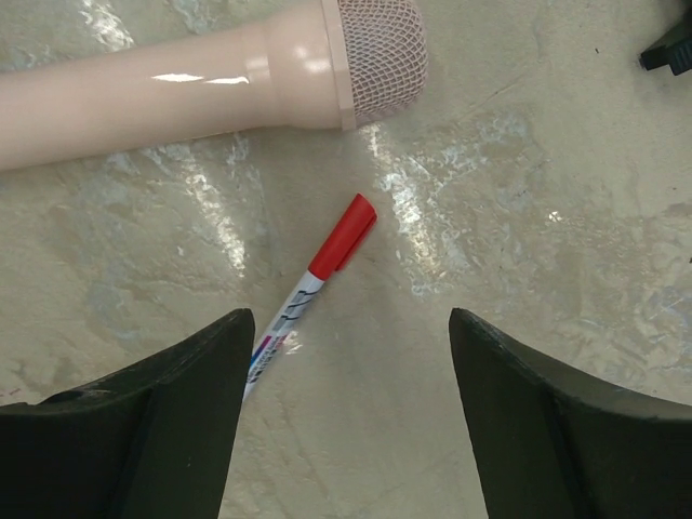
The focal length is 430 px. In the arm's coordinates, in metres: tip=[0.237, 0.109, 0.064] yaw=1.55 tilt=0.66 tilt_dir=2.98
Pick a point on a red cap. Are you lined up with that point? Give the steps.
Red cap: pixel (359, 218)
Going straight down, the gripper lands at: (338, 276)
Offset right in the image ≈ 0.009 m
Offset up in the image ≈ 0.028 m
Image right, in the arm's axes = (cos(yaw), sin(yaw)) = (cos(1.55), sin(1.55)) = (0.021, 1.000)
Image up, in the arm's axes = (-sin(yaw), cos(yaw)) = (-1.000, 0.021)
Move = offset right × image right + offset up × image up = 0.009 × (0.021, 1.000) + 0.028 × (-1.000, 0.021) = (-0.028, 0.010) m
Target = tip + move = (0.237, 0.109) + (-0.028, 0.010) = (0.209, 0.119) m
Distance to move = √((-0.028)² + 0.010²) = 0.030 m
Lined up (within 0.02 m)? 0.030 ≥ 0.02, so no
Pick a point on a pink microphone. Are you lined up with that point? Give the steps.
Pink microphone: pixel (330, 64)
Going straight down, the gripper lands at: (338, 276)
Offset right in the image ≈ -0.006 m
Offset up in the image ≈ 0.084 m
Image right, in the arm's axes = (cos(yaw), sin(yaw)) = (cos(1.55), sin(1.55)) = (0.021, 1.000)
Image up, in the arm's axes = (-sin(yaw), cos(yaw)) = (-1.000, 0.021)
Move = offset right × image right + offset up × image up = -0.006 × (0.021, 1.000) + 0.084 × (-1.000, 0.021) = (-0.084, -0.004) m
Target = tip + move = (0.237, 0.109) + (-0.084, -0.004) = (0.153, 0.105) m
Distance to move = √((-0.084)² + (-0.004)²) = 0.084 m
Lined up (within 0.02 m)? 0.084 ≥ 0.02, so no
